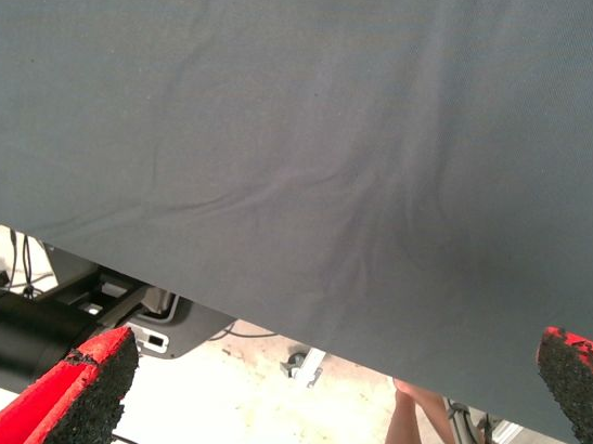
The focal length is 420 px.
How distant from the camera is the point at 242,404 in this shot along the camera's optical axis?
1.457 metres

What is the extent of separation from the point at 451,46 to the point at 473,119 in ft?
0.150

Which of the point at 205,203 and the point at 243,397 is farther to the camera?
the point at 243,397

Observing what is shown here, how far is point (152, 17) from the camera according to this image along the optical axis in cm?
25.7

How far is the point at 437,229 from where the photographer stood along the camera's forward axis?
0.936 feet

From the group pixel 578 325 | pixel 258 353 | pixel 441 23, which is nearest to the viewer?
pixel 441 23

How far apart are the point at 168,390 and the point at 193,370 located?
0.450 feet

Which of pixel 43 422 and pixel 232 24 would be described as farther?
pixel 232 24

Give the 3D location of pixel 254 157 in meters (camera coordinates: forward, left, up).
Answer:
(0.283, 0.028, 0.043)

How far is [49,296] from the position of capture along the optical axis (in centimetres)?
67.5

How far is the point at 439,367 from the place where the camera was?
32.6cm

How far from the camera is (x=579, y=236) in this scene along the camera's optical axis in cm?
27.3

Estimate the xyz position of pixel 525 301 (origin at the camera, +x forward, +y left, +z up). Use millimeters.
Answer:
(295, -165, -58)

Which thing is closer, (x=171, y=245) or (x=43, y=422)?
(x=43, y=422)

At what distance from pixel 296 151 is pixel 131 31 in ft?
0.413

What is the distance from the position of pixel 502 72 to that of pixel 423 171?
7.3 cm

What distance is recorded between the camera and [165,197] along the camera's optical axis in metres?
0.300

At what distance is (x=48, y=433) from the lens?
0.065 metres

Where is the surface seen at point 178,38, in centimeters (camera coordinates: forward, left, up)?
(26.0, 7.3, 11.4)

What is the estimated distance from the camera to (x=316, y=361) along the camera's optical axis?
3.848 feet

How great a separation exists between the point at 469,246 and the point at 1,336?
0.572 meters

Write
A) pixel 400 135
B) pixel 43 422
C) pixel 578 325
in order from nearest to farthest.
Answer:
pixel 43 422
pixel 400 135
pixel 578 325

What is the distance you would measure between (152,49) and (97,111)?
0.193 feet
